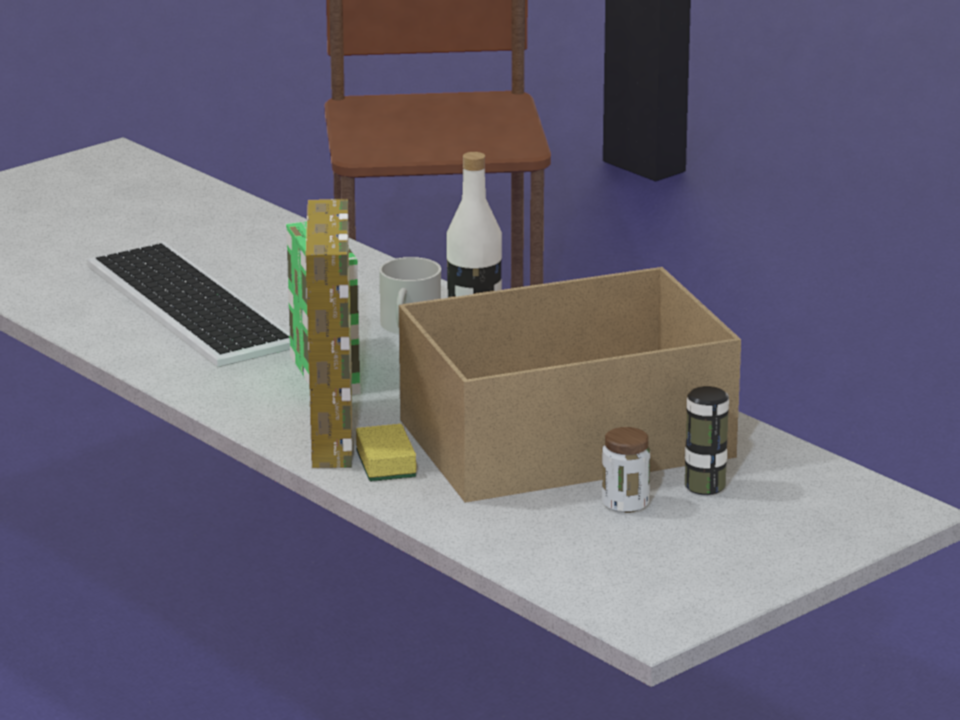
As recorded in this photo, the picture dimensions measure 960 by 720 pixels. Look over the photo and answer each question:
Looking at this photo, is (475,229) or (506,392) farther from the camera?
(475,229)

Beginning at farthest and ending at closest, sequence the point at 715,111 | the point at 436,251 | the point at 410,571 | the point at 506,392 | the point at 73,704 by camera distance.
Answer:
the point at 715,111 > the point at 436,251 > the point at 410,571 > the point at 73,704 > the point at 506,392

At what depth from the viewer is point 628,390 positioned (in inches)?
150.70

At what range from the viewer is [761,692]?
16.260ft

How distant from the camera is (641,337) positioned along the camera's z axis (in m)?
4.105

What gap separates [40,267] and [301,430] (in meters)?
0.712

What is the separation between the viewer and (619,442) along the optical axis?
3.747m

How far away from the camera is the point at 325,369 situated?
384.0cm

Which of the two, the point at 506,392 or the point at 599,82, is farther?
the point at 599,82

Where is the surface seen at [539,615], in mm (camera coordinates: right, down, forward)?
(71, 306, 3572)

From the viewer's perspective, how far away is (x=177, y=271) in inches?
175.75

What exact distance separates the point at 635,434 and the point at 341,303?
1.344 feet

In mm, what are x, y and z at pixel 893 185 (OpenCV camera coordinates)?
(982, -414, 7085)

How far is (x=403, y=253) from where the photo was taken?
6.703 metres

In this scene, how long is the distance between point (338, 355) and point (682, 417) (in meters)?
0.453

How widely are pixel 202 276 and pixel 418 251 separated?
2.287m

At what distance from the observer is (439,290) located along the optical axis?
169.15 inches
